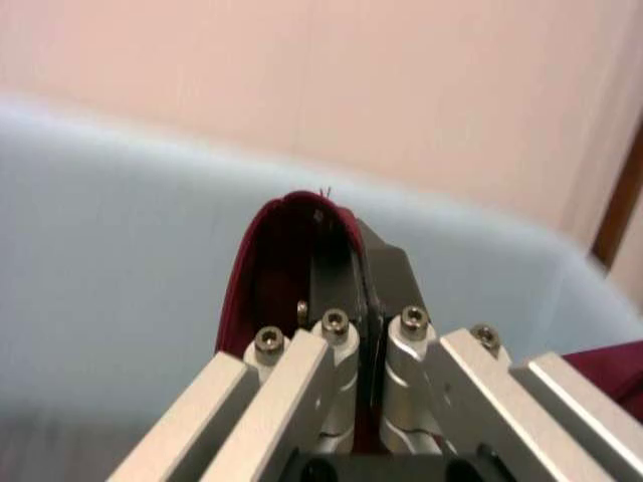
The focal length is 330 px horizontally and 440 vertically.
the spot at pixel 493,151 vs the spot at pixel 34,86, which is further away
spot at pixel 493,151
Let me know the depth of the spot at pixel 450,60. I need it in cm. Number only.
68.6
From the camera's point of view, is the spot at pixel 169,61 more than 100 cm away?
nope
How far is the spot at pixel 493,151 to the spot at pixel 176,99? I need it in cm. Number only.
69.7
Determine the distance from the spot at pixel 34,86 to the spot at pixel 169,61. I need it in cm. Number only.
22.0
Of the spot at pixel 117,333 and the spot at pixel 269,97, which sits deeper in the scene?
spot at pixel 269,97
